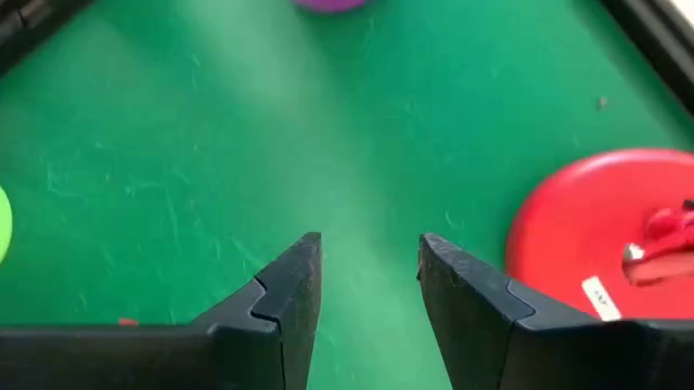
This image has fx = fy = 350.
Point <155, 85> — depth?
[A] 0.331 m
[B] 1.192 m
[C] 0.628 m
A
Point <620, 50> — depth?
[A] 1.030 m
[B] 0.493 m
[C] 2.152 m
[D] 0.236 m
D
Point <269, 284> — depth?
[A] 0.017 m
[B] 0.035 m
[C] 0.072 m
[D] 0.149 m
C
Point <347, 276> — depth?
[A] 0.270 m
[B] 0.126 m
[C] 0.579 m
A
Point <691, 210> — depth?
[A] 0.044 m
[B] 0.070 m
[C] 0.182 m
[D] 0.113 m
C
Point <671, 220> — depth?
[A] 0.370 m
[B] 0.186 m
B
